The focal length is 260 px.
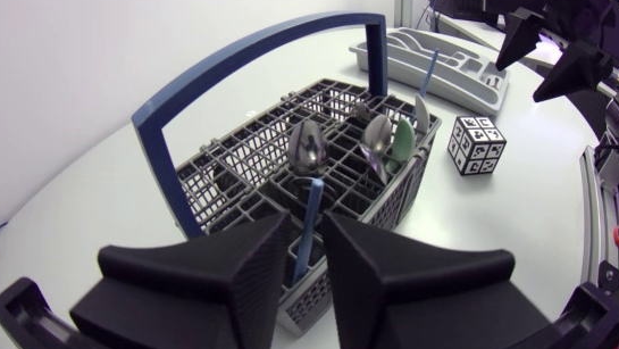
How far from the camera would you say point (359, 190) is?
0.172m

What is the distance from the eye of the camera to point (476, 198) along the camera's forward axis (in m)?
0.289

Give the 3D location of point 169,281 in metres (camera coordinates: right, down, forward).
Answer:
(-0.025, 0.020, 0.039)

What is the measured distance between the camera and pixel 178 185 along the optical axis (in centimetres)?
12.0

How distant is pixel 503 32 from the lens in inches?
35.49

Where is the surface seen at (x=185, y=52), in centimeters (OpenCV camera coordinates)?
(-32.2, -30.8, 55.7)

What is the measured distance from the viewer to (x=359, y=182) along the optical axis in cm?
17.4

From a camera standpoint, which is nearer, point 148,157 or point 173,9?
point 148,157

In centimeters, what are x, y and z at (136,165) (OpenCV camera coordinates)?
(-31.4, -0.9, 39.4)

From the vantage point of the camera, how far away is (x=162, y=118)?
98mm

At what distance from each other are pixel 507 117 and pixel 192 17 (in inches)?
30.22

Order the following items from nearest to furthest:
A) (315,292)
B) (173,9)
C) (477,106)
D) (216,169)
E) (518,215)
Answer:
(315,292), (216,169), (518,215), (477,106), (173,9)

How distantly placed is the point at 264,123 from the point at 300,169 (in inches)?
3.28

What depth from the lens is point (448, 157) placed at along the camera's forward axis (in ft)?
1.131

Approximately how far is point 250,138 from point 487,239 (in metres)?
0.286

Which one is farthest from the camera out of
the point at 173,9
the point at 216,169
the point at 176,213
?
the point at 173,9

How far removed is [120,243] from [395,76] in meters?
0.592

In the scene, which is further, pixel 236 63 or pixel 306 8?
pixel 306 8

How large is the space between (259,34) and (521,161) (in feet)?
1.412

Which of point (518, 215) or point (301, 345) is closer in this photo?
point (301, 345)

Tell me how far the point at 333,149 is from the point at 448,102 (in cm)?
37.4

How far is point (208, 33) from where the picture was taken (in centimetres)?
57.4

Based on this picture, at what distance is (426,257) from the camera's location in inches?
2.01
